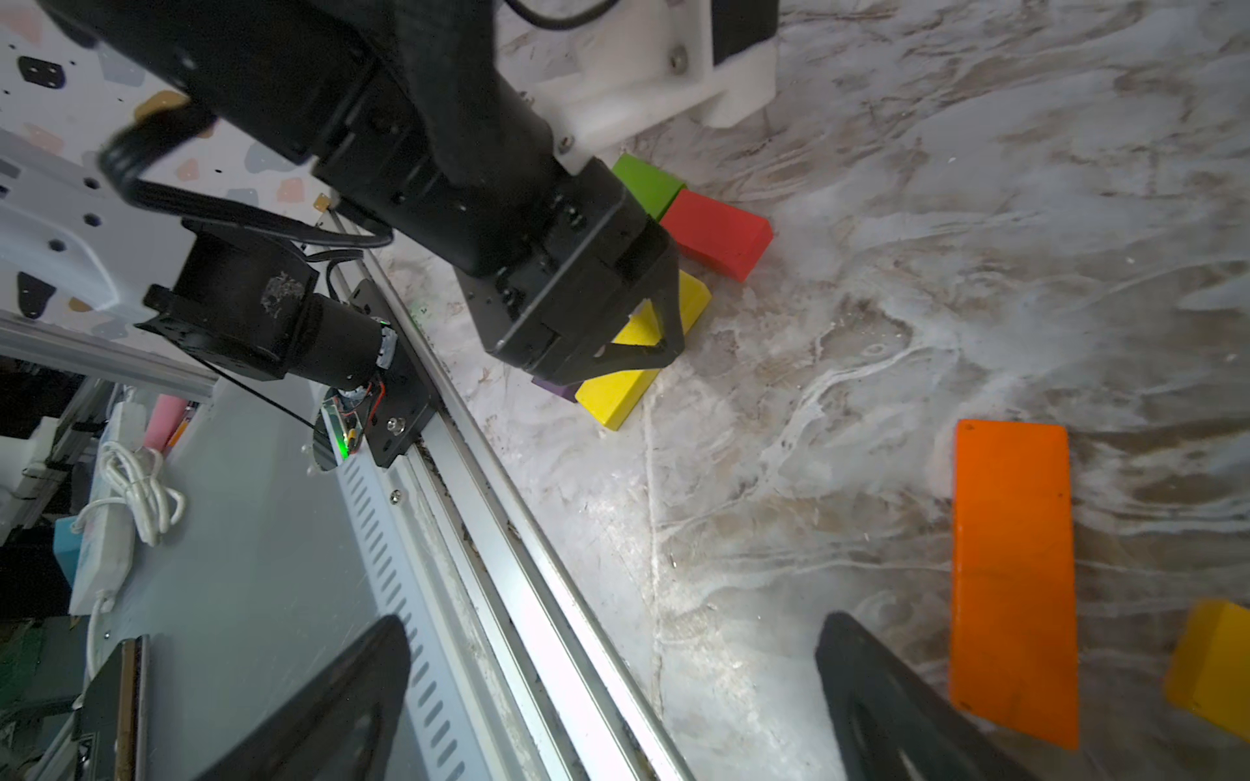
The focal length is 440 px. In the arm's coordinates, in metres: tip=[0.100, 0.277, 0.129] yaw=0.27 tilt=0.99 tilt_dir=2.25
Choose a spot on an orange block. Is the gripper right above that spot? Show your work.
Orange block: at (1013, 595)
Where the gripper would land: (759, 618)
Error right in the picture ≈ 0.083 m
Error up in the picture ≈ 0.009 m
Picture right, in the arm's axes = (cos(yaw), sin(yaw)) = (cos(0.27), sin(0.27)) = (0.964, 0.267)
Picture up, in the arm's axes = (-sin(yaw), cos(yaw)) = (-0.267, 0.964)
Move = error right × picture right + error up × picture up = 0.083 × (0.964, 0.267) + 0.009 × (-0.267, 0.964) = (0.078, 0.031) m
Goal = tip + move = (0.100, 0.277) + (0.078, 0.031) = (0.178, 0.308) m
Distance to move = √(0.078² + 0.031²) = 0.084 m
Lined up (within 0.02 m)? 0.084 ≥ 0.02, so no
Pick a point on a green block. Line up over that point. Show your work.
Green block: at (653, 185)
Where the gripper would land: (759, 618)
Error right in the picture ≈ -0.032 m
Error up in the picture ≈ 0.222 m
Picture right, in the arm's axes = (cos(yaw), sin(yaw)) = (cos(0.27), sin(0.27)) = (0.964, 0.267)
Picture up, in the arm's axes = (-sin(yaw), cos(yaw)) = (-0.267, 0.964)
Move = error right × picture right + error up × picture up = -0.032 × (0.964, 0.267) + 0.222 × (-0.267, 0.964) = (-0.090, 0.205) m
Goal = tip + move = (0.100, 0.277) + (-0.090, 0.205) = (0.010, 0.482) m
Distance to move = √((-0.090)² + 0.205²) = 0.224 m
Lined up before moving (within 0.02 m)? 0.224 ≥ 0.02, so no
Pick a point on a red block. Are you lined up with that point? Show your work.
Red block: at (722, 234)
Where the gripper would land: (759, 618)
Error right in the picture ≈ 0.006 m (as if seen from straight overhead; perspective puts the point's pixel left of the landing spot)
Error up in the picture ≈ 0.172 m
Picture right, in the arm's axes = (cos(yaw), sin(yaw)) = (cos(0.27), sin(0.27)) = (0.964, 0.267)
Picture up, in the arm's axes = (-sin(yaw), cos(yaw)) = (-0.267, 0.964)
Move = error right × picture right + error up × picture up = 0.006 × (0.964, 0.267) + 0.172 × (-0.267, 0.964) = (-0.040, 0.167) m
Goal = tip + move = (0.100, 0.277) + (-0.040, 0.167) = (0.060, 0.444) m
Distance to move = √((-0.040)² + 0.167²) = 0.172 m
Lined up (within 0.02 m)? 0.172 ≥ 0.02, so no
